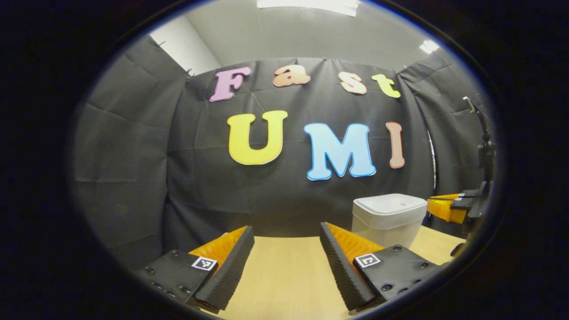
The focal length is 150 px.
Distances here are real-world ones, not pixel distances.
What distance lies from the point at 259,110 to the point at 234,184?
537 millimetres

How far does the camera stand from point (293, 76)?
87.3cm

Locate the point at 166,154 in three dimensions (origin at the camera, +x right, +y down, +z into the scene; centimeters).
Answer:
(-90.1, -8.4, 80.9)

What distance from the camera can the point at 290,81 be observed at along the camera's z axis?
2.862ft

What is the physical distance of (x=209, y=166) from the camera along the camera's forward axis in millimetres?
789

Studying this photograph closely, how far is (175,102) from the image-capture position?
85.5 cm

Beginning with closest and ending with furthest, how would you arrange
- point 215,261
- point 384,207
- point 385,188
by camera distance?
1. point 215,261
2. point 384,207
3. point 385,188

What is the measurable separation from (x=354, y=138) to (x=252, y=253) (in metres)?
0.891

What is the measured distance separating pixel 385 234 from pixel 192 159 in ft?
3.501

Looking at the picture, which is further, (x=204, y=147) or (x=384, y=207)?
(x=204, y=147)

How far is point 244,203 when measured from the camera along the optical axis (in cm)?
76.0

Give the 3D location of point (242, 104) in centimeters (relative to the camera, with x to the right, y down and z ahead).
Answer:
(-27.5, -45.0, 83.7)

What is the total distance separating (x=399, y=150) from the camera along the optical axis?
75.9 cm

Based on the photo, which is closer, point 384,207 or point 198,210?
point 384,207

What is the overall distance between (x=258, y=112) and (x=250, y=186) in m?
0.512

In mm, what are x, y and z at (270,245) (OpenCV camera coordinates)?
(-74, 484, 634)

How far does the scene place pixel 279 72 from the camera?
34.51 inches

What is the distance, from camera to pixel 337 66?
86.4 centimetres

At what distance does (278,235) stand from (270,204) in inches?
8.98

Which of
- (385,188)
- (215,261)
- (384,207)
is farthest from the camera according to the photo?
(385,188)

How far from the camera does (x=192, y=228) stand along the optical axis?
76.8 centimetres

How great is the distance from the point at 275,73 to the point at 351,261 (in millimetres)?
1191
